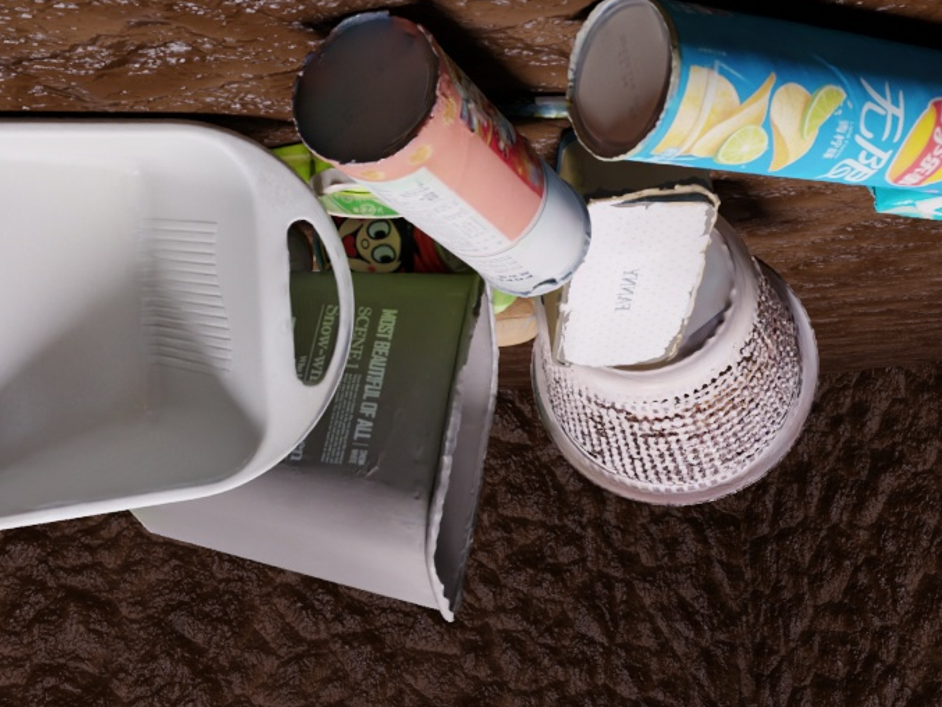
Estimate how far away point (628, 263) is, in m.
0.741
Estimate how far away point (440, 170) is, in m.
0.575
